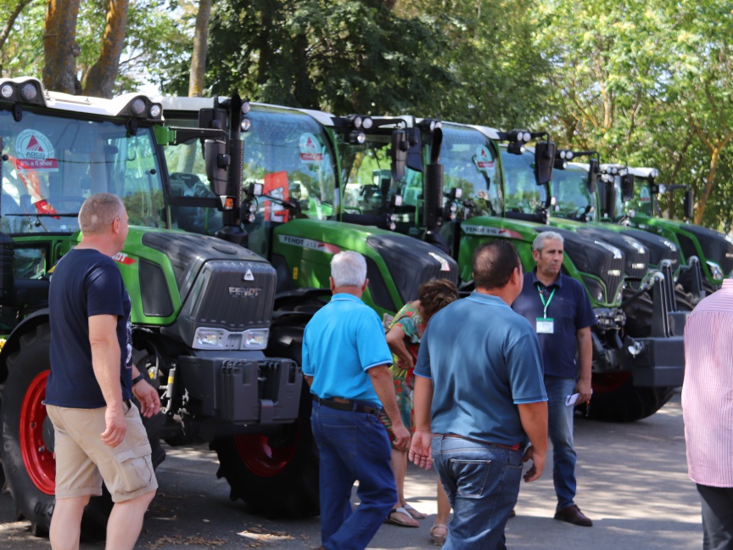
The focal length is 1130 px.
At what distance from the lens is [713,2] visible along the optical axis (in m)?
26.7

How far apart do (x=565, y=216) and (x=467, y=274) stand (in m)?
3.90

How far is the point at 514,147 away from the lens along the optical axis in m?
12.8

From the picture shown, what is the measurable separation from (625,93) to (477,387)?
2474 centimetres

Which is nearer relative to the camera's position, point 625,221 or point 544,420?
point 544,420

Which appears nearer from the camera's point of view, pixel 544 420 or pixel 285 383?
pixel 544 420

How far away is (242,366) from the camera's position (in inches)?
259

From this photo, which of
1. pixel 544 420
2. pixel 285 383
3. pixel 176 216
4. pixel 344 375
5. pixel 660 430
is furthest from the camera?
pixel 660 430

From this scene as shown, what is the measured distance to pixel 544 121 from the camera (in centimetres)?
3110

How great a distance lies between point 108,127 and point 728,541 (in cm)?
497

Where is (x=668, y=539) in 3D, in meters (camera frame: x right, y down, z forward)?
(1.94, 1.70, 7.29)

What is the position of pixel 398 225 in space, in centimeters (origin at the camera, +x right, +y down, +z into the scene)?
(32, -50, 1134)

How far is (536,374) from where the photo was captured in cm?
444

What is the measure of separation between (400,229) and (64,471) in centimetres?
667

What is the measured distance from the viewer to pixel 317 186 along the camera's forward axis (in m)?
10.3

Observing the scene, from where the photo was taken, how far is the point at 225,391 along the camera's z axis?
6.51m

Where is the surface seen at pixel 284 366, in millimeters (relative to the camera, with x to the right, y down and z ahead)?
(-493, 549, 6796)

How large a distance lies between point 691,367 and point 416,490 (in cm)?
440

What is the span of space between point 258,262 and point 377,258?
241 centimetres

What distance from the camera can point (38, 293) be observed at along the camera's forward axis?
7303 millimetres

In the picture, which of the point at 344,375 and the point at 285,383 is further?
the point at 285,383

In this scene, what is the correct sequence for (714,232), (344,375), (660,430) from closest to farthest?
1. (344,375)
2. (660,430)
3. (714,232)

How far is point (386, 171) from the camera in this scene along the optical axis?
11290 millimetres
